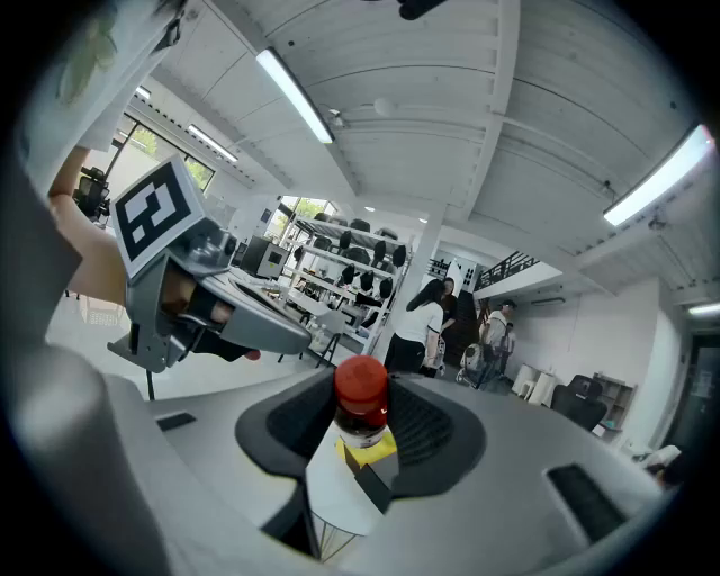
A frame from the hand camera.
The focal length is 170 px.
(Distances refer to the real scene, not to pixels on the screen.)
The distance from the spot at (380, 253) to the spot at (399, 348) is 1.11 m.
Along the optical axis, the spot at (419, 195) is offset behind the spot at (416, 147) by 0.85 m.
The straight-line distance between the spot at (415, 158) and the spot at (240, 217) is 5.23 m.
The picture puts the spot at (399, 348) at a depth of 1.65 m.
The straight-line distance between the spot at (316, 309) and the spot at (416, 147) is 2.45 m.
